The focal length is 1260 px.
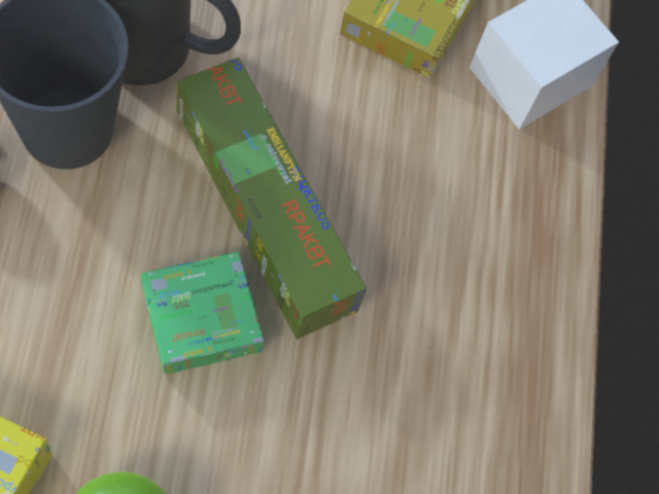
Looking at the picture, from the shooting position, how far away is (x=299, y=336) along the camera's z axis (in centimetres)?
77.7

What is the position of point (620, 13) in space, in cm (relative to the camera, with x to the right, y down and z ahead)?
(40.7, -32.6, 177.4)

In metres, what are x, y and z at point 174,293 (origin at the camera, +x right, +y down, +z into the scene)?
(-0.094, 0.028, 0.761)

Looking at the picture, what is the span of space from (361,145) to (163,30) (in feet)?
0.502

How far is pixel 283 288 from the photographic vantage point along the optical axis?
75.9 cm

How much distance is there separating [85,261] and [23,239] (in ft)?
0.139

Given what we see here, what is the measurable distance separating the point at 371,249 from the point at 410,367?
82 mm

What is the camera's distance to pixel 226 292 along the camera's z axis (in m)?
0.765

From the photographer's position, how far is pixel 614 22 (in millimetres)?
1801

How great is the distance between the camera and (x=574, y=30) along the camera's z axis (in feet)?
2.710

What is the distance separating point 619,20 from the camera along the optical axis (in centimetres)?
177.4

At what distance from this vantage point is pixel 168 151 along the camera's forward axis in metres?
0.823

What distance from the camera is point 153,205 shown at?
2.648 feet

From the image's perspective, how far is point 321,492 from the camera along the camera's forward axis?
2.453ft

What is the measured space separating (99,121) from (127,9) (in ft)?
0.229

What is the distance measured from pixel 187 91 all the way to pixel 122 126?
60mm

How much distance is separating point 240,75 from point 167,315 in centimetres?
16.3

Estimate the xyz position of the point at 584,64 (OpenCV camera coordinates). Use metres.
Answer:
(0.165, -0.119, 0.821)
